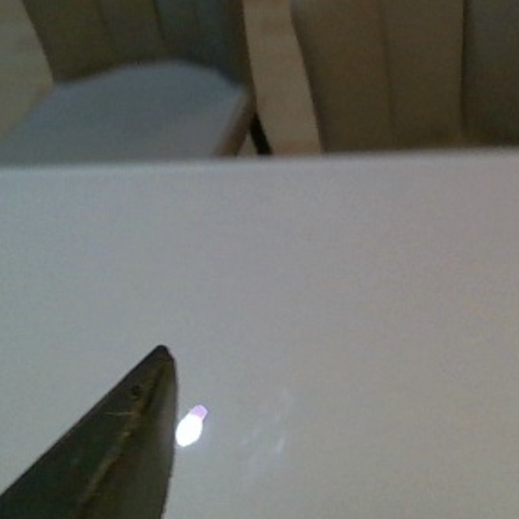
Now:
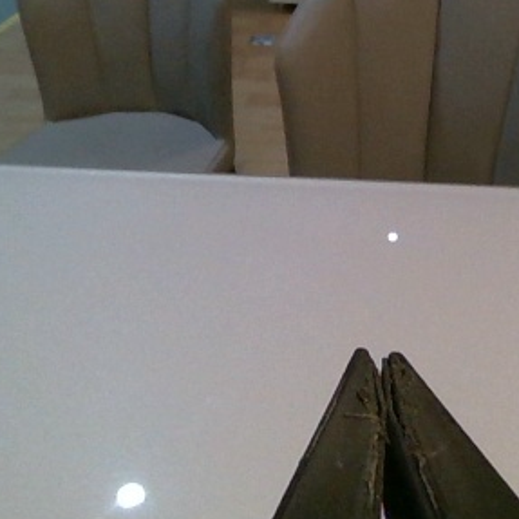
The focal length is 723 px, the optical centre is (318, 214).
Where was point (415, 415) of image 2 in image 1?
on the gripper
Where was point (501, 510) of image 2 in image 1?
on the gripper
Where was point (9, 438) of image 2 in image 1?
hidden
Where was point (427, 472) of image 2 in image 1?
on the gripper
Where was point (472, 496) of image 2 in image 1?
on the gripper
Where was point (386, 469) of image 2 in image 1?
on the gripper
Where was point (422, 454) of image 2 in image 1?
on the gripper
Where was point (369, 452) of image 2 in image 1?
on the gripper
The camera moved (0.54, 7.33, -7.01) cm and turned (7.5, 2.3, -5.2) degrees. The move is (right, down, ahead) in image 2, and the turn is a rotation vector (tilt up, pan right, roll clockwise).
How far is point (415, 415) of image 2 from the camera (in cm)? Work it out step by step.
Same point in image 1: it moves with the camera, so can't triangulate
Estimated depth: about 8.4 cm
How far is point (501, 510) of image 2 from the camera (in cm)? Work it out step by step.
Same point in image 1: it moves with the camera, so can't triangulate
Estimated depth: about 7.0 cm
